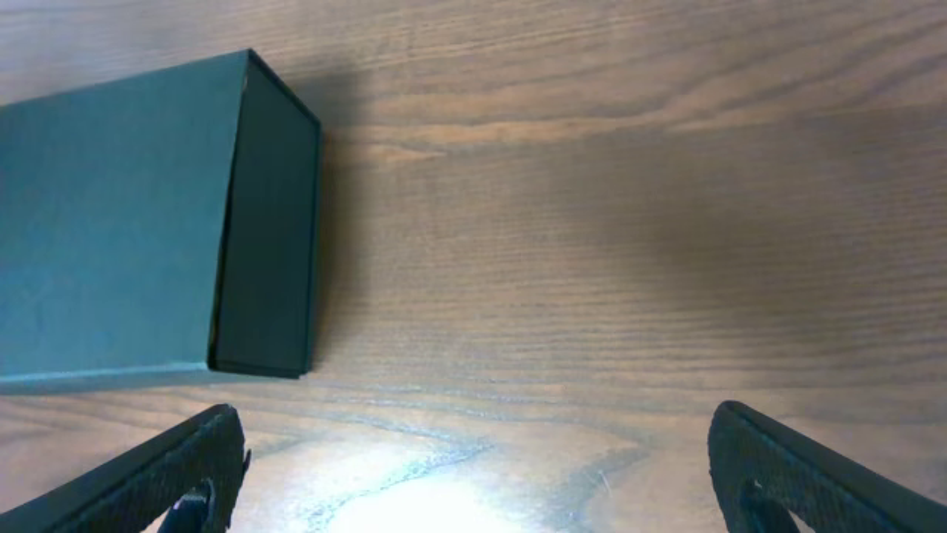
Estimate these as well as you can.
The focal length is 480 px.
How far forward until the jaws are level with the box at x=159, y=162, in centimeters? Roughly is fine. 19 centimeters or so.
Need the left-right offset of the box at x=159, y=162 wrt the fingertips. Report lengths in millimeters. I'd say 169 millimeters left.
